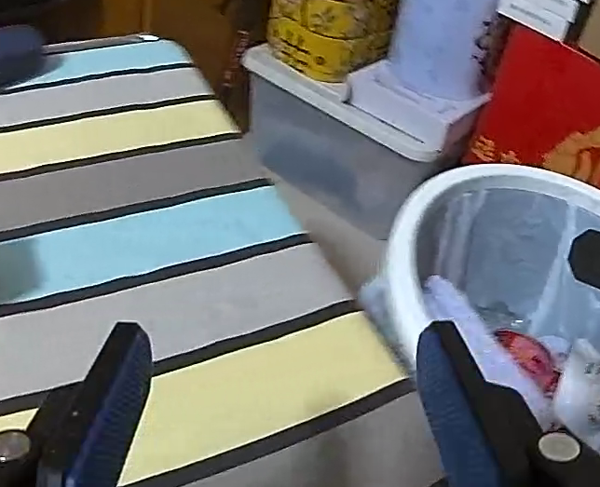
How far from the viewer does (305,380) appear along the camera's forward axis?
0.250 meters

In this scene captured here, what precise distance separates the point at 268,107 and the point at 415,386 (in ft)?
2.915

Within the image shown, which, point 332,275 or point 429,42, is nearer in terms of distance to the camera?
point 332,275

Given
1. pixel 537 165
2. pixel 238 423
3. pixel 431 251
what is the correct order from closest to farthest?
1. pixel 238 423
2. pixel 431 251
3. pixel 537 165

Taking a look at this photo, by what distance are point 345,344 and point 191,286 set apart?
0.079 metres

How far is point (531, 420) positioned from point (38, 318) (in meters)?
0.221

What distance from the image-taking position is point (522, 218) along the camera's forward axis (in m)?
0.406

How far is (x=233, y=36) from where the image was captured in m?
1.036

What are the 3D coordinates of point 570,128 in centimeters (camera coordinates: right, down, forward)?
(42.3, -17.1, 81.2)

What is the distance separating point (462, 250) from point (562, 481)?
1.145 feet

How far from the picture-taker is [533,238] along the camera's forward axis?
41.5 cm

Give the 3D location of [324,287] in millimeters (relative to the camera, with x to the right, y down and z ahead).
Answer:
(13, 22, 292)

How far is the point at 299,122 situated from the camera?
3.418 feet

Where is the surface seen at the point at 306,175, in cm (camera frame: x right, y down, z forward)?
(1.2, -13.2, 111.6)

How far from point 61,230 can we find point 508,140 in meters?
0.792

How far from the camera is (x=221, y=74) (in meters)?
1.075

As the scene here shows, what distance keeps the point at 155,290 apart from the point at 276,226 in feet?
0.265

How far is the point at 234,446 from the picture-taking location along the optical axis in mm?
220

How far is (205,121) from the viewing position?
38.3cm

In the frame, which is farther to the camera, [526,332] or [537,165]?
[537,165]

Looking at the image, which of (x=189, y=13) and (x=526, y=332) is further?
(x=189, y=13)

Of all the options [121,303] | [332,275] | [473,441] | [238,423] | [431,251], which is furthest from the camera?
[431,251]

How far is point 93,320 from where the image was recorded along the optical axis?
25.0 centimetres
